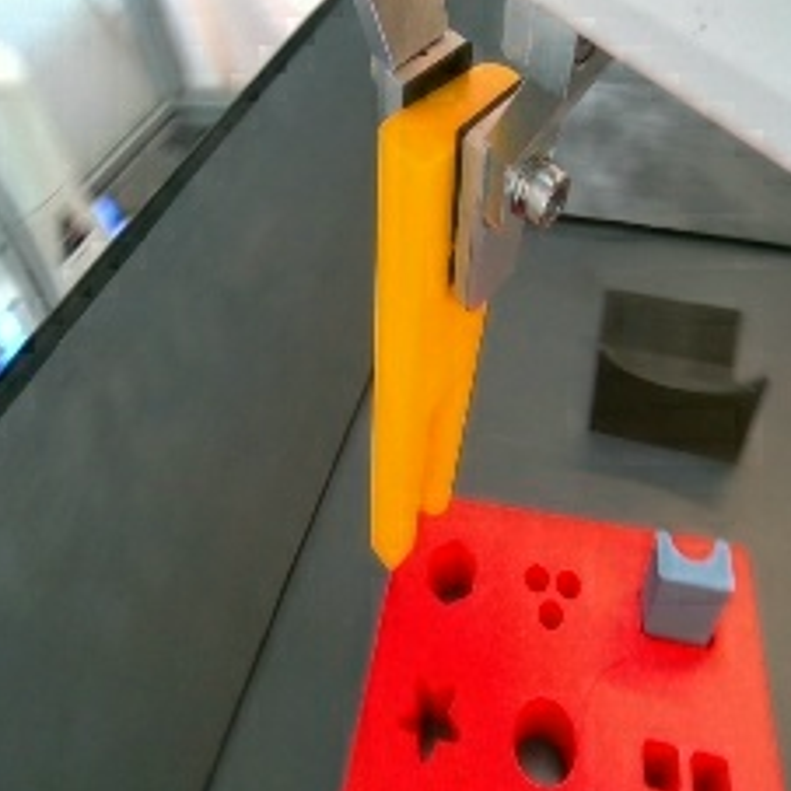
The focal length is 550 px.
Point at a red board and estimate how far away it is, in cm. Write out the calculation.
Position in the image: (512, 663)
Opposite edges: (376, 650), (761, 650)
Apparent size = 761 - 376 = 385 px
Physical size ≈ 23.1 cm
Distance from the camera = focal length * physical size / apparent size = 550 * 23.1 / 385 = 33.0 cm
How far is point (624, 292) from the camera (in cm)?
51.6
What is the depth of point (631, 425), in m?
0.461
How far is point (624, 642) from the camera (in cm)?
33.3
